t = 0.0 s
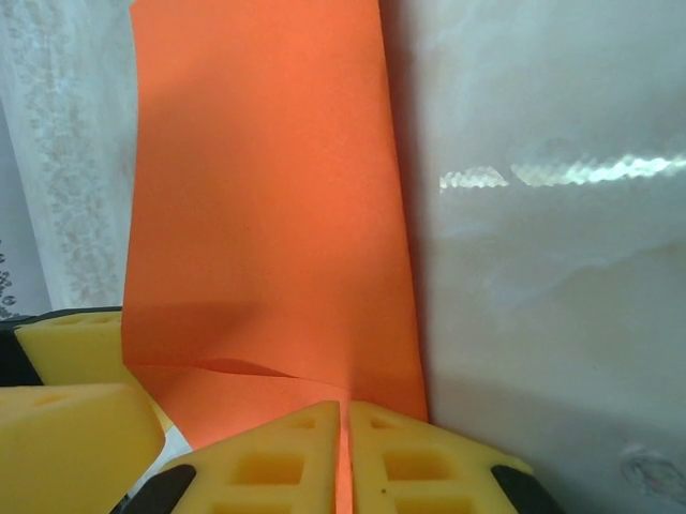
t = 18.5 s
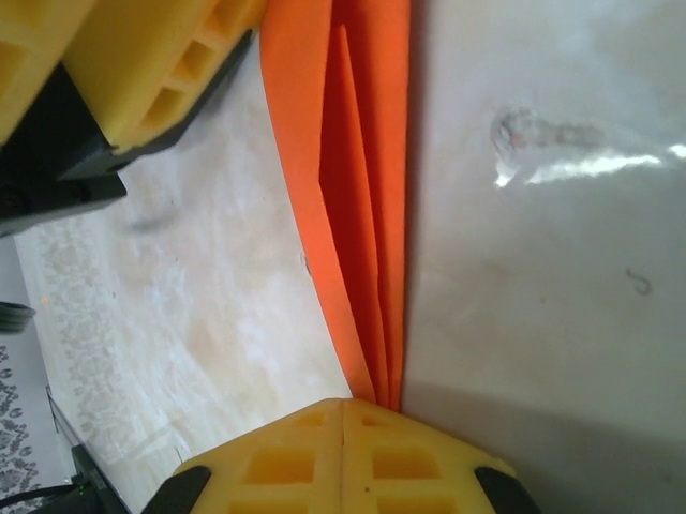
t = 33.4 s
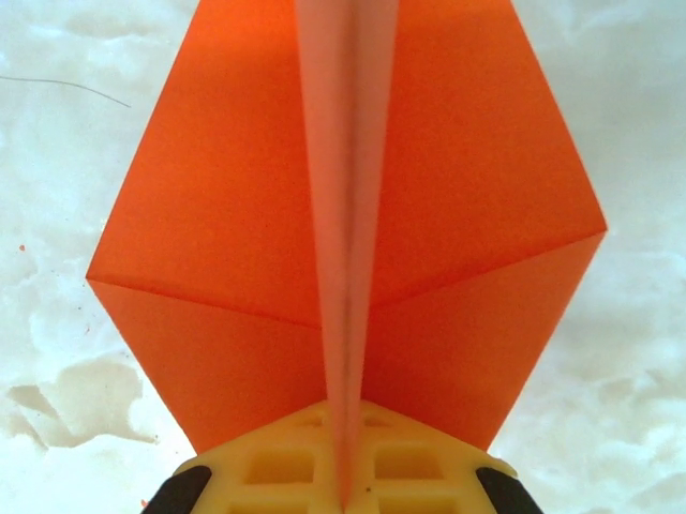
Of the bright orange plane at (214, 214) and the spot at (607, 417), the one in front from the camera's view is the bright orange plane at (214, 214).
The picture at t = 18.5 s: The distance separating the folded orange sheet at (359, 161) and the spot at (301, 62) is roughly 2.1cm.
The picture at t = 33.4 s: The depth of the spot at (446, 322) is 8.9cm.
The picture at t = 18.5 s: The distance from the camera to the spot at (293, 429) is 7.5cm.
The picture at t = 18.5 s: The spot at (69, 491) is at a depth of 37.4cm.
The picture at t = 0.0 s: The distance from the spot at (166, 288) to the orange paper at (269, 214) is 4.3cm.
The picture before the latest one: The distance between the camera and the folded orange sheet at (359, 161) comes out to 7.4cm.
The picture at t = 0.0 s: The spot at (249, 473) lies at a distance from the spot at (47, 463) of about 3.6cm.
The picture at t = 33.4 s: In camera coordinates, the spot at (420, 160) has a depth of 8.9cm.
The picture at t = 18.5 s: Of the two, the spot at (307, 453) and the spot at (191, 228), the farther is the spot at (191, 228).
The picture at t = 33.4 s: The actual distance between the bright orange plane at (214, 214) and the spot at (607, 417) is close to 12.1cm.
